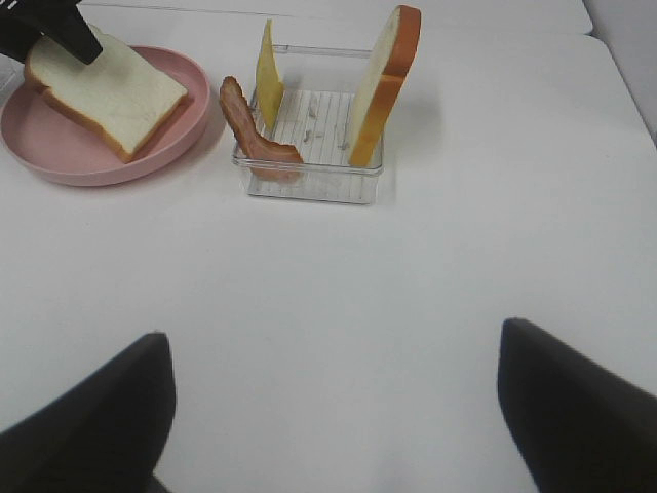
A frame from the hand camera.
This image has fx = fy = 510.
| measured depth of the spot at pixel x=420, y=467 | 332 mm |
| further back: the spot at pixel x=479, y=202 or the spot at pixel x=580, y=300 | the spot at pixel x=479, y=202 |
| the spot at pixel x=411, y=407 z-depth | 357 mm |
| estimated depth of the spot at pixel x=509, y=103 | 580 mm |
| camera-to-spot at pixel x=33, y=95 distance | 553 mm |
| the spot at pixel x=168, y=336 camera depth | 392 mm |
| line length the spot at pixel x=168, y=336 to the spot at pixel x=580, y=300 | 325 mm |
